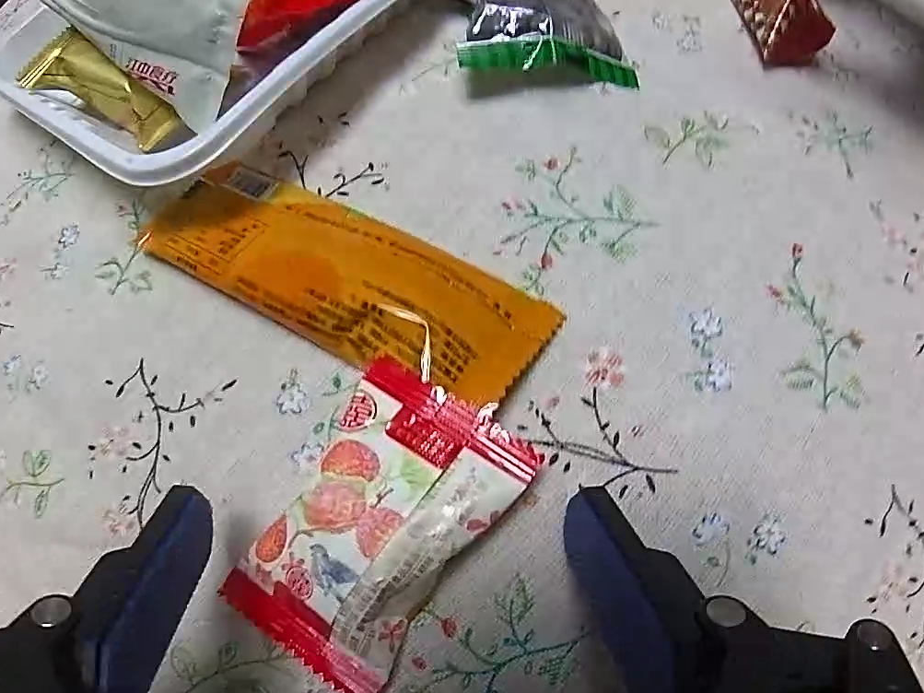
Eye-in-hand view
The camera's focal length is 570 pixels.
Q1. Is the claim 'the red-brown packet at pixel [783, 11] is not on the left side of the photo' correct?
A1. yes

Q2. If y counts upward from the bottom of the image, does max(y of the red-brown packet at pixel [783, 11], y of the red-and-white packet at pixel [396, 541]) equal the y of the red-brown packet at pixel [783, 11]?
A2. yes

Q3. If the orange packet at pixel [350, 283] slid into the red-brown packet at pixel [783, 11], which way would the red-brown packet at pixel [783, 11] get knocked from the camera's view, right or left?
A3. right

Q4. Within the frame, could more equal-width items be lined up side by side to the left of the white tray at pixel [258, 99] than to its right?
A4. no

